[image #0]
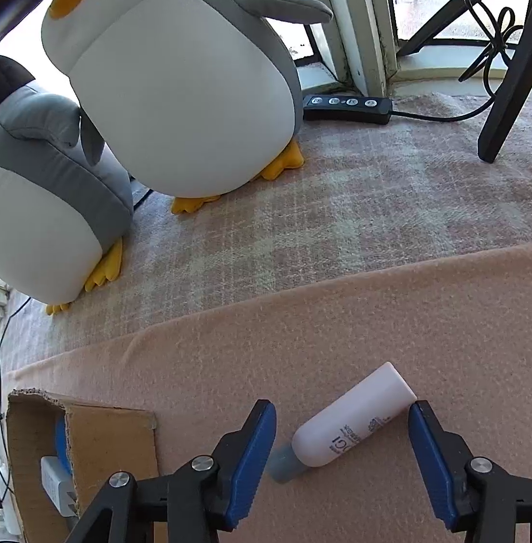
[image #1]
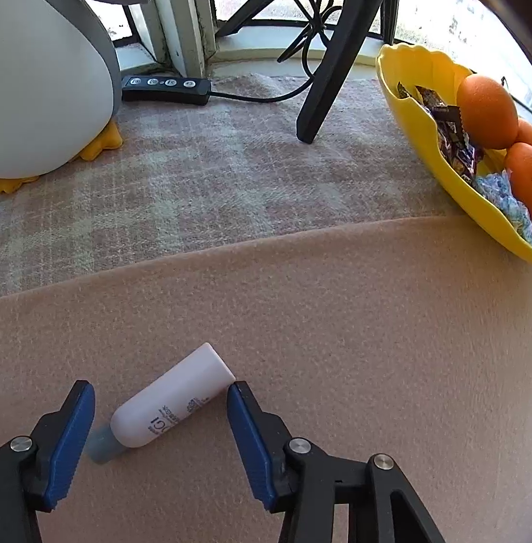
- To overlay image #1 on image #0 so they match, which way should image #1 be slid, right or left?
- Right.
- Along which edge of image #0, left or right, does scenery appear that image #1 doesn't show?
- Left.
